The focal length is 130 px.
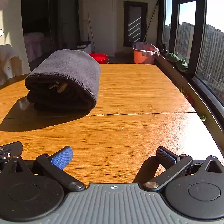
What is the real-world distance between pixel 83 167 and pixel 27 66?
3.444 ft

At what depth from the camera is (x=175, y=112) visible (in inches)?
8.62

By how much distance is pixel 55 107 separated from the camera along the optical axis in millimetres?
211

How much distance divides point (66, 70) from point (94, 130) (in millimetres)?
107

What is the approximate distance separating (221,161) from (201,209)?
0.162m

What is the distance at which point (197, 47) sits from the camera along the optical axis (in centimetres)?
94.1

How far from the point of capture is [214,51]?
76.1cm

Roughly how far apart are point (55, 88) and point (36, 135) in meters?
0.088

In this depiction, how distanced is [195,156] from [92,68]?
0.763ft

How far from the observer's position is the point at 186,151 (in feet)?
0.500

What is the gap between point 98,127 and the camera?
0.192m

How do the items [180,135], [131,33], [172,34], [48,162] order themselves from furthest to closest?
1. [131,33]
2. [172,34]
3. [180,135]
4. [48,162]

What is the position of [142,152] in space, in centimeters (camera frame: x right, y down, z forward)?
(3.9, 5.2, 15.6)

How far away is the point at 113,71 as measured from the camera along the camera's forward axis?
1.190 feet

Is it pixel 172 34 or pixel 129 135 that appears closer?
pixel 129 135

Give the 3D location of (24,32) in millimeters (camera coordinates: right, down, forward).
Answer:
(-1236, -1143, 1246)

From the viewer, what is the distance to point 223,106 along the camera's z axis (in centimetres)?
69.8

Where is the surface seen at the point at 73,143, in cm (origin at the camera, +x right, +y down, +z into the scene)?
(-5.3, 4.3, 16.8)

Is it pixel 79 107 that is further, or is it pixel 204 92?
pixel 204 92

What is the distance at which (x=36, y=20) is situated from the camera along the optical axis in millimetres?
1276

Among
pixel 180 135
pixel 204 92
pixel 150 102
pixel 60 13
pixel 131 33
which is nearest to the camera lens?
pixel 180 135

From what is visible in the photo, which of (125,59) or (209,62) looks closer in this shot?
(209,62)

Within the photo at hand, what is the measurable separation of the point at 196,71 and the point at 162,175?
138.9 centimetres
